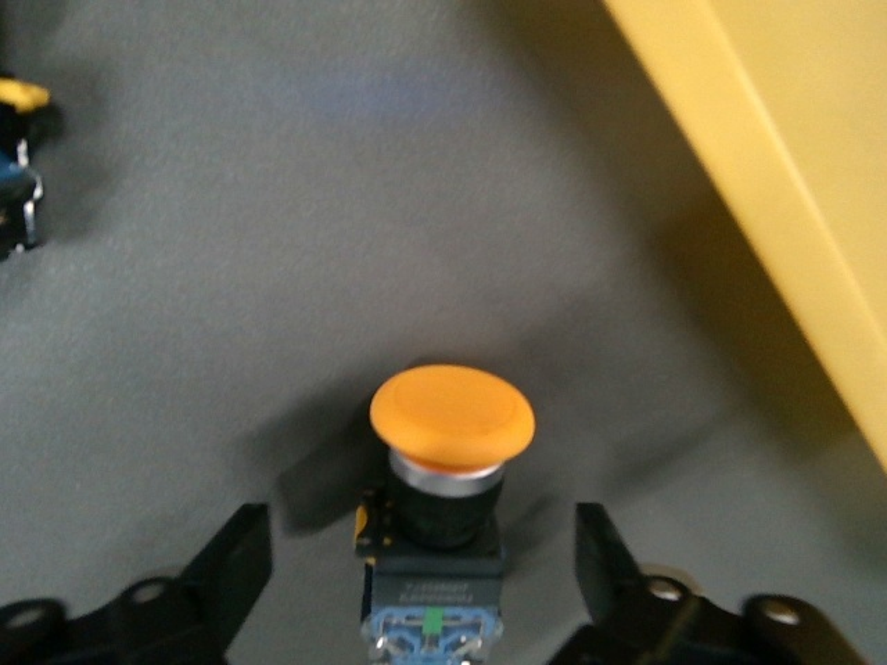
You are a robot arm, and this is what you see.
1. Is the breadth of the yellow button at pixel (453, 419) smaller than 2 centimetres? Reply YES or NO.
NO
